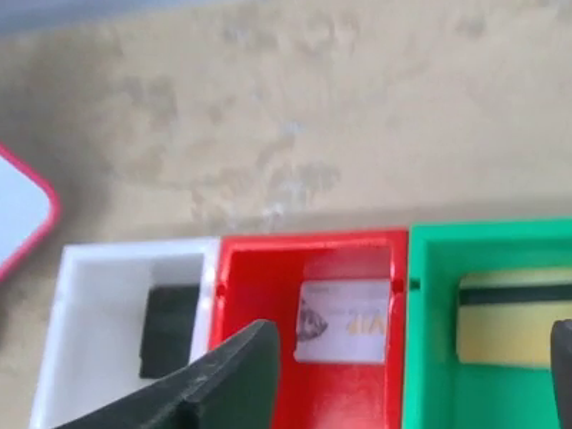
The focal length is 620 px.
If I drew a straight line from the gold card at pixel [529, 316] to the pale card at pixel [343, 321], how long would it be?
0.128 metres or so.
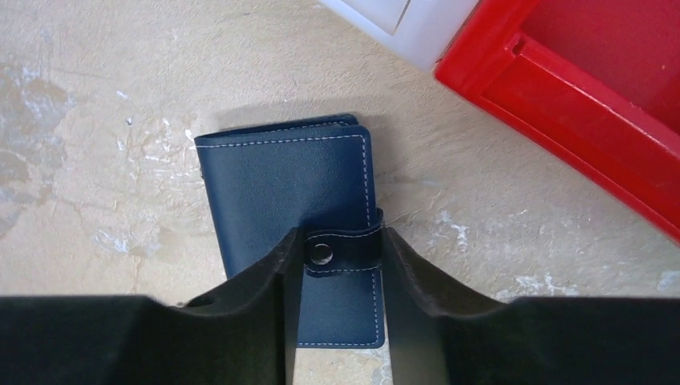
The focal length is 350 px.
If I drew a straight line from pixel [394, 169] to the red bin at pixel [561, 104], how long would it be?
0.070 metres or so.
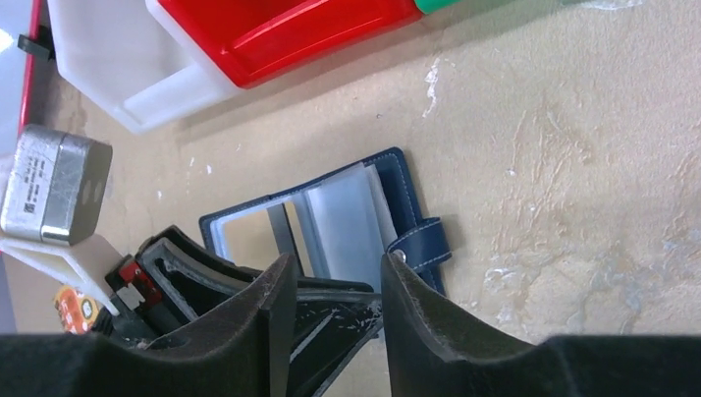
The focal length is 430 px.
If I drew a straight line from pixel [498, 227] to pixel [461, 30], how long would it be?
0.100 metres or so.
